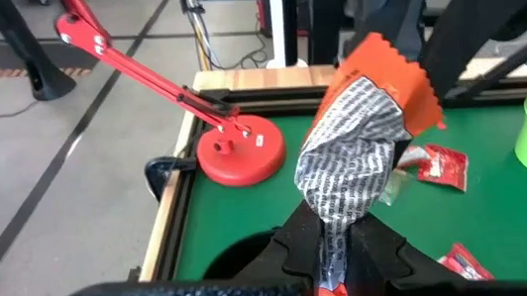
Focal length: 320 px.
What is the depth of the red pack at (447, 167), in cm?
50.6
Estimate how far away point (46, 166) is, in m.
1.688
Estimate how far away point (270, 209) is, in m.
0.473
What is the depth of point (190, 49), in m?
2.545
